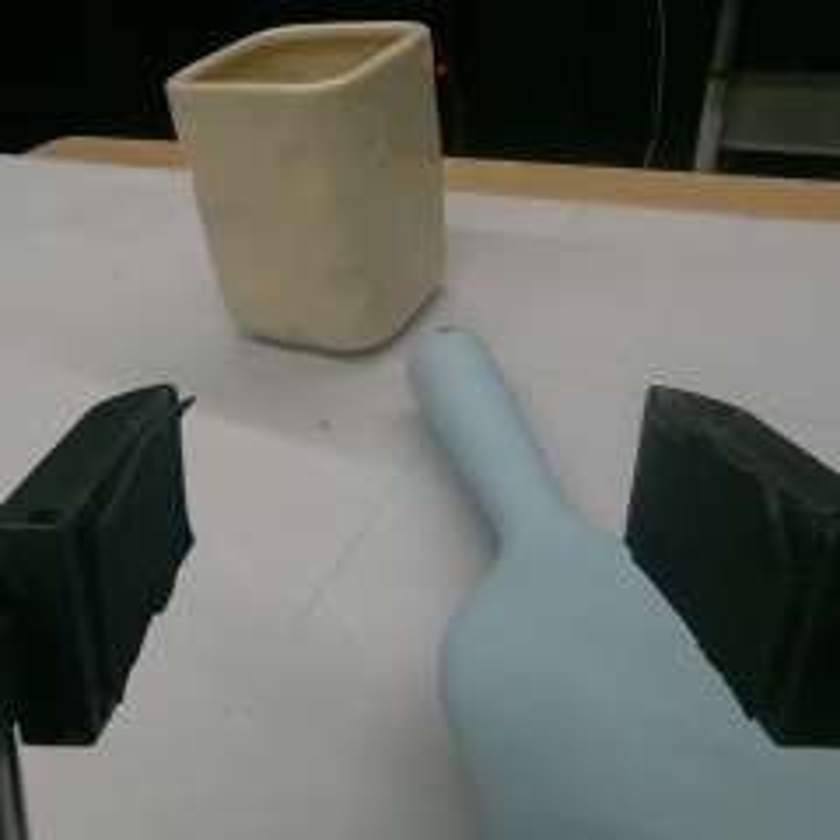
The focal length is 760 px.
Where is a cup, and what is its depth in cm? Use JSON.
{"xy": [316, 183], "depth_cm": 25.5}
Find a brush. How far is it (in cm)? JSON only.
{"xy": [554, 649], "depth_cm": 15.8}
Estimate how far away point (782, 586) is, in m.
0.07
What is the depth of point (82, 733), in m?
0.07
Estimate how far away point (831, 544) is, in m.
0.07
